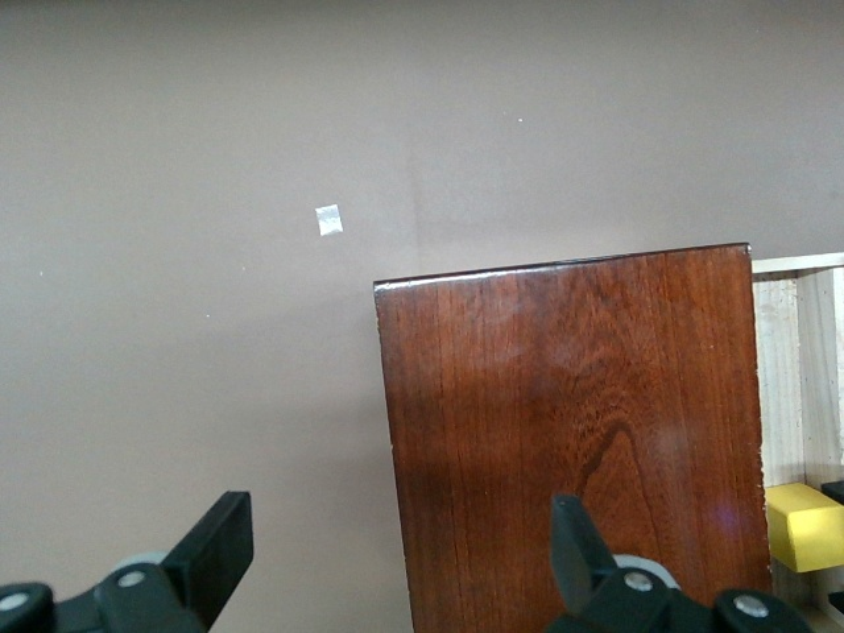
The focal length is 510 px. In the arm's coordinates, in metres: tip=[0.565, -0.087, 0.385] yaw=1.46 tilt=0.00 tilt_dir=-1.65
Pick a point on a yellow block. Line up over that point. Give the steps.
Yellow block: pixel (805, 520)
Spot straight below the gripper: (412, 389)
Error right in the image ≈ 0.312 m
Error up in the image ≈ -0.123 m
Image right, in the arm's axes = (cos(yaw), sin(yaw)) = (cos(1.46), sin(1.46)) = (0.111, 0.994)
Image up, in the arm's axes = (-sin(yaw), cos(yaw)) = (-0.994, 0.111)
Move = error right × image right + error up × image up = 0.312 × (0.111, 0.994) + (-0.123) × (-0.994, 0.111) = (0.157, 0.296) m
Target = tip + move = (0.565, -0.087) + (0.157, 0.296) = (0.722, 0.209) m
Length of the move = √(0.157² + 0.296²) = 0.335 m
Already lined up (within 0.02 m)? 0.335 ≥ 0.02, so no
